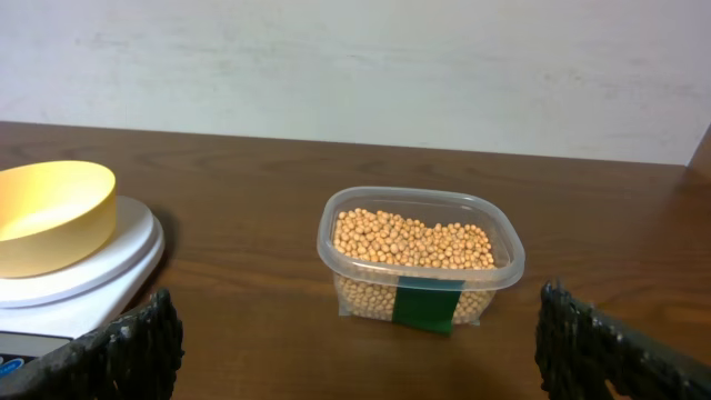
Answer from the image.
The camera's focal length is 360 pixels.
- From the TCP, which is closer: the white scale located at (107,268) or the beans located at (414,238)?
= beans
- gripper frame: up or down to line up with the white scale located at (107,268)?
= down
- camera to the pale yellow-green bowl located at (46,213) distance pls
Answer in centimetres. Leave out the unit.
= 32.6
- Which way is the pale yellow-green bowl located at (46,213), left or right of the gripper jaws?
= left
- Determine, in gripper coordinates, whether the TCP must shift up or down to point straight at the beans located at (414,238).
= down
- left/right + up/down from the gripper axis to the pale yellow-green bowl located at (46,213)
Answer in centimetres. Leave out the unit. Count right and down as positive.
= -28.1, 7.7
